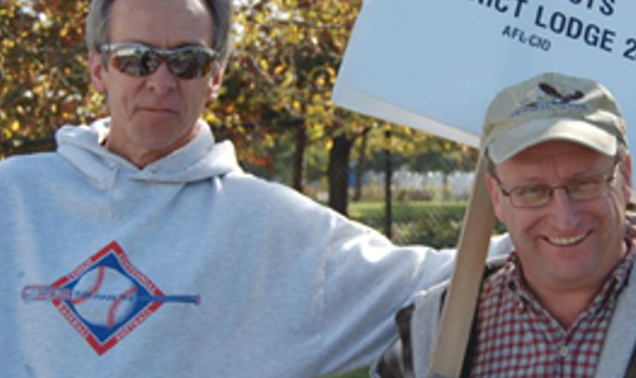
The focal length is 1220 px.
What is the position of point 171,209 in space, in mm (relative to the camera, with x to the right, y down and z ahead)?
(-351, 49, 2957)

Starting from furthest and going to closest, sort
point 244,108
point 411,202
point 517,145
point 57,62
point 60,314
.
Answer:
point 411,202 > point 244,108 > point 57,62 > point 60,314 > point 517,145

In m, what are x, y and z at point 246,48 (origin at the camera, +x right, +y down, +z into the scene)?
(-0.45, -0.88, 7.74)

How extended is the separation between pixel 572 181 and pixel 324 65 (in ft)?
18.8

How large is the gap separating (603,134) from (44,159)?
4.64ft

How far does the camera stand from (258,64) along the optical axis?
7.96 meters

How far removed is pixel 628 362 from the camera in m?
2.31

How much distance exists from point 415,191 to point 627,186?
15.3m

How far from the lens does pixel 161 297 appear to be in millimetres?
2793

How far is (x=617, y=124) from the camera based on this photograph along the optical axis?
95.7 inches

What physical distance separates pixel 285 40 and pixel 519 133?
5.02 meters

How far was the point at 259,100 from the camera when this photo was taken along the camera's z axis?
36.5ft

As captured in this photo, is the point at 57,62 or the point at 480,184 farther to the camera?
the point at 57,62

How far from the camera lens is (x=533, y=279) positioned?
2.47 metres

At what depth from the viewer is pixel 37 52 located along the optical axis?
313 inches

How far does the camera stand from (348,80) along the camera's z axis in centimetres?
277

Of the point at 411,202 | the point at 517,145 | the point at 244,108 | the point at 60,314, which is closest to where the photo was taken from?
the point at 517,145

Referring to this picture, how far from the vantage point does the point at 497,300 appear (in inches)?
101

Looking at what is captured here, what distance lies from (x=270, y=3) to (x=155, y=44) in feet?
15.0

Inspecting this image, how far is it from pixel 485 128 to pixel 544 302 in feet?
1.26

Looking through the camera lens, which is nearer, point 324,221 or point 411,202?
point 324,221

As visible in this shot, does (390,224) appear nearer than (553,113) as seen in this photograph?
No

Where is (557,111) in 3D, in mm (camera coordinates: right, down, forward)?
(469, -152, 2370)
